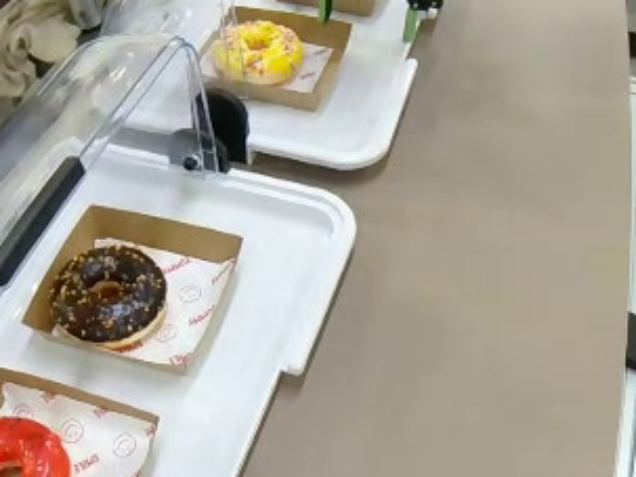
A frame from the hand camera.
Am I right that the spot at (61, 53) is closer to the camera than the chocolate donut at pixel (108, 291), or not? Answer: No.
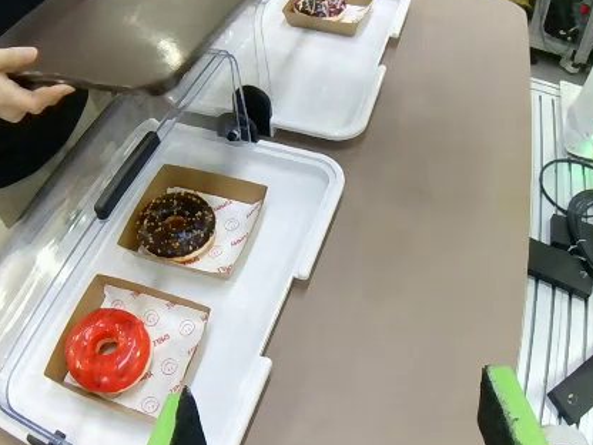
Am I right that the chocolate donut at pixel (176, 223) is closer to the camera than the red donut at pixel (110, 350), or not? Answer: No.
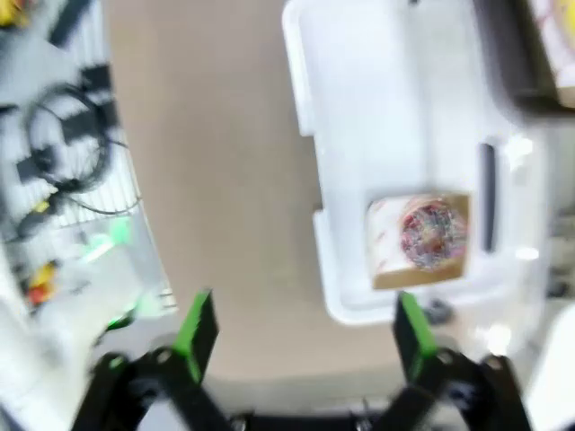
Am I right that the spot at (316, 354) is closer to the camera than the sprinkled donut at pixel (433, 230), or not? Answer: No.
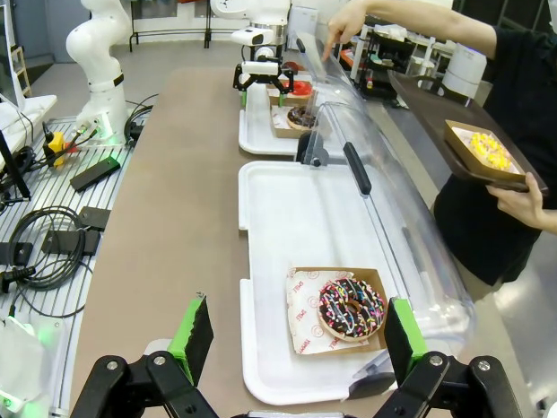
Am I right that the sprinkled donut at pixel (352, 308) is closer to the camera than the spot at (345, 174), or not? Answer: Yes.
